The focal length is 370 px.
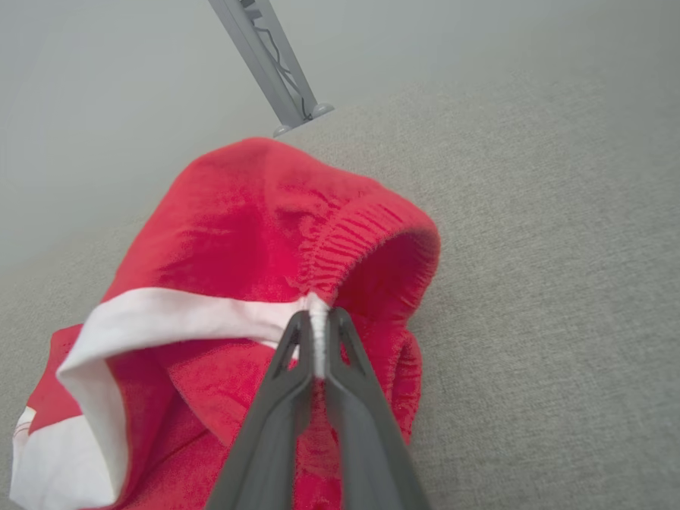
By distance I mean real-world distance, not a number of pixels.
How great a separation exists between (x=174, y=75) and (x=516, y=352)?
63.4 centimetres

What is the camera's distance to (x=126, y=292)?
10.6 cm

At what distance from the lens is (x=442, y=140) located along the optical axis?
0.836ft

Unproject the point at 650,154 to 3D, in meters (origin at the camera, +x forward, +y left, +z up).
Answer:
(0.190, -0.149, 0.048)

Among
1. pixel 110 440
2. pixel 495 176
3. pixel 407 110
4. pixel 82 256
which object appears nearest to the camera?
pixel 110 440

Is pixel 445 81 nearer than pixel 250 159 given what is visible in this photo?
No

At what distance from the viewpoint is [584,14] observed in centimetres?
30.3

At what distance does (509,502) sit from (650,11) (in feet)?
1.09

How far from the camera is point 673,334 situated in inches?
5.38

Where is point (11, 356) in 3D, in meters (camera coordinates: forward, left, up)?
(0.295, 0.287, -0.087)

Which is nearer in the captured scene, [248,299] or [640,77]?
[248,299]

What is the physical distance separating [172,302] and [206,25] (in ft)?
1.89

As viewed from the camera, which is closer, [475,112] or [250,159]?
[250,159]

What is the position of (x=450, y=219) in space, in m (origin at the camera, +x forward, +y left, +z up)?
(0.206, -0.058, 0.018)

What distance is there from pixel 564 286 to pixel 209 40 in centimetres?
59.2

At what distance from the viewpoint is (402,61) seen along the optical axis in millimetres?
615

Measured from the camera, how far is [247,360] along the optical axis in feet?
0.37

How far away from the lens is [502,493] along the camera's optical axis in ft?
0.41

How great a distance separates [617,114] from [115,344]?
261 mm

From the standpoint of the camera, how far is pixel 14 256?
31.57 inches

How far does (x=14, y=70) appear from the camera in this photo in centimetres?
55.1

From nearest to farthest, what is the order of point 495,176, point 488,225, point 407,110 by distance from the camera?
1. point 488,225
2. point 495,176
3. point 407,110

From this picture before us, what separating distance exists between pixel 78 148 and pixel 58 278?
407 millimetres
